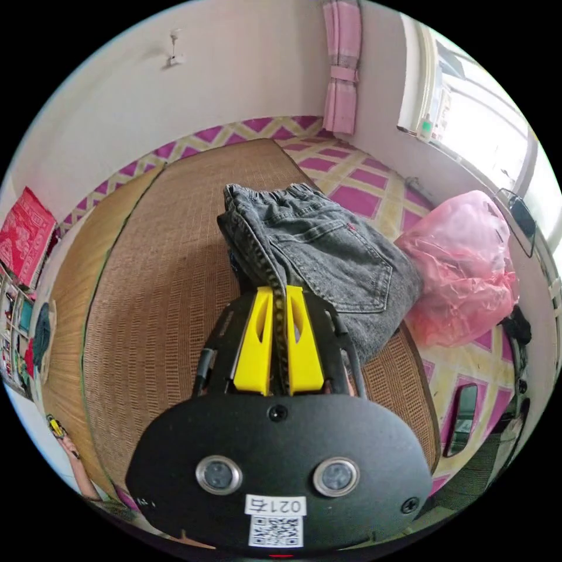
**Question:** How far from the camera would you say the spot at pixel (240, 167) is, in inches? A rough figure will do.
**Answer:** 26in from the camera.

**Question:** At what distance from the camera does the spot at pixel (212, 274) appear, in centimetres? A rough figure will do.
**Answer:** Looks like 36cm.

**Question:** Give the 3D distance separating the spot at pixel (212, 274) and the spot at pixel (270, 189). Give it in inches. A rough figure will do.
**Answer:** Close to 15in.

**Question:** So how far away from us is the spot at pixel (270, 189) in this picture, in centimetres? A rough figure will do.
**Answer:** The depth is 53cm.

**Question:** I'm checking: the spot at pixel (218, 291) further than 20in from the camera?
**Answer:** no

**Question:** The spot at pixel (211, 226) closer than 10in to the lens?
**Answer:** no

